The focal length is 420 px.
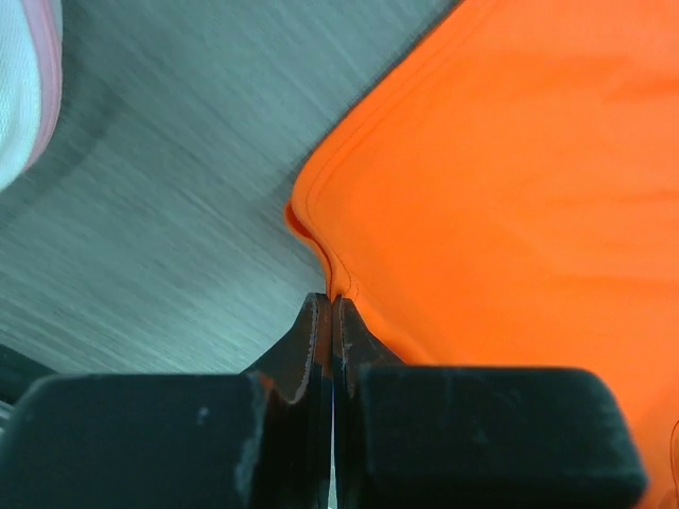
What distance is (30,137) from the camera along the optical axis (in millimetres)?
154

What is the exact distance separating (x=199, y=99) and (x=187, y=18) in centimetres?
3.7

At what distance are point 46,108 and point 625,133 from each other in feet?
1.10

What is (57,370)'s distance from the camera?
21.8 cm

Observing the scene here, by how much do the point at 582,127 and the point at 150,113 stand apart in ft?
0.87

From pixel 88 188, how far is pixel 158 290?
0.06m

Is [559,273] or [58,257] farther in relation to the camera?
[559,273]

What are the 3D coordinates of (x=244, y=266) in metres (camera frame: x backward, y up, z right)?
(-0.238, -0.006, -0.055)

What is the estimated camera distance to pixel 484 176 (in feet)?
0.86

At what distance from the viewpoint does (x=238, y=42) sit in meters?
0.21

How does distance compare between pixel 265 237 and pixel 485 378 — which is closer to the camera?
pixel 485 378

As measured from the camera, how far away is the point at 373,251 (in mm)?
250

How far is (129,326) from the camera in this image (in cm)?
22.5

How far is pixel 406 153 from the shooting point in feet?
0.80

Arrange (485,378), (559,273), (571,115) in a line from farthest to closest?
1. (559,273)
2. (571,115)
3. (485,378)

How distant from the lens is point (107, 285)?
0.22m

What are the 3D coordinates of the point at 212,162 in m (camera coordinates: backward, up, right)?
(-0.219, 0.050, -0.067)
